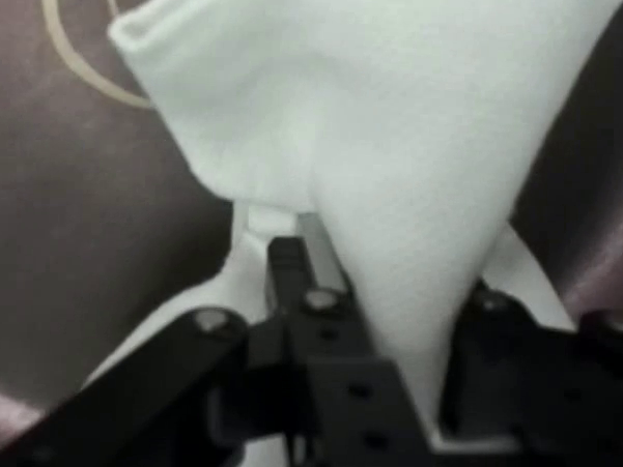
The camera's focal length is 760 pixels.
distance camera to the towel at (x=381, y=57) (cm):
13.0
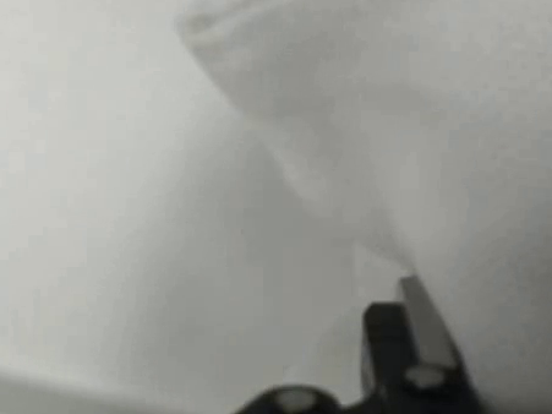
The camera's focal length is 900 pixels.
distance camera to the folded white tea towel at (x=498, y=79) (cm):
13.9
